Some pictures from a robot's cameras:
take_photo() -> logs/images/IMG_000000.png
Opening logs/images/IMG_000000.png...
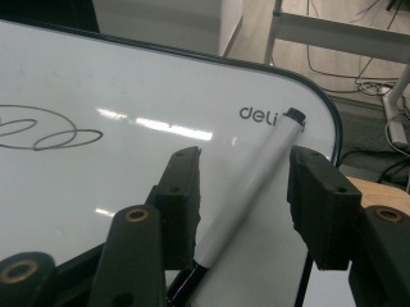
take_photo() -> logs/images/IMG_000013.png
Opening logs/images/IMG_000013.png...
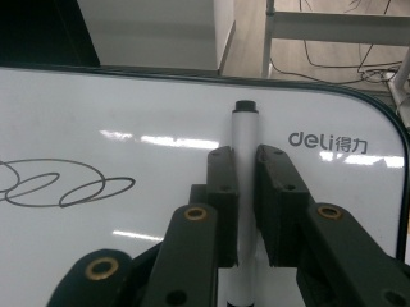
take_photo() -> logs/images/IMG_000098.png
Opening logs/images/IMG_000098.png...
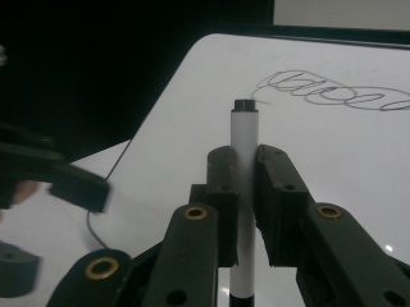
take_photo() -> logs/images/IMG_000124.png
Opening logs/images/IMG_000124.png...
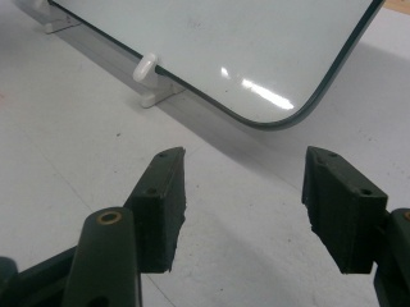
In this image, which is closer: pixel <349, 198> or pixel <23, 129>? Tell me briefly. Closer: pixel <349, 198>
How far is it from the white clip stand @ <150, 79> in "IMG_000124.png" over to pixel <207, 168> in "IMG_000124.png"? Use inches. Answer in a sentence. They're about 3.0 inches apart.
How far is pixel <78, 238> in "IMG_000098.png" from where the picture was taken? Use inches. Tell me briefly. Somewhere near 14.3 inches.
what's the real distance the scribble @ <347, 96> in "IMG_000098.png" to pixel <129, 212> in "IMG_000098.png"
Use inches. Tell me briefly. 9.7 inches or so.
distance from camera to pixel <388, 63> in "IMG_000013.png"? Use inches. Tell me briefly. Looks like 68.9 inches.
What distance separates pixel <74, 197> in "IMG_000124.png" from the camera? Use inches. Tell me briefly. Somewhere near 6.6 inches.
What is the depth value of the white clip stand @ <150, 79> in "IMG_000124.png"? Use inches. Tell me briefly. Somewhere near 7.8 inches.
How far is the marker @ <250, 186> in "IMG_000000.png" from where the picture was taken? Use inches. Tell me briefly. About 4.9 inches.
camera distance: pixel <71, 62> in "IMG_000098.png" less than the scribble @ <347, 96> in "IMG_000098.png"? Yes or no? no
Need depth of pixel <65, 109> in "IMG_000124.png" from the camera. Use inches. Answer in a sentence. The camera is 8.6 inches from pixel <65, 109> in "IMG_000124.png".
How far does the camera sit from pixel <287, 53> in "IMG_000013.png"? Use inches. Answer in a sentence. The camera is 74.6 inches from pixel <287, 53> in "IMG_000013.png".
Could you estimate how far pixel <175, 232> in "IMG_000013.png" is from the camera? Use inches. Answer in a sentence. It's 2.5 inches away.
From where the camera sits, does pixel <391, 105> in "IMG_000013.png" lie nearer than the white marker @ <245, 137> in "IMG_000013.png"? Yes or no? no
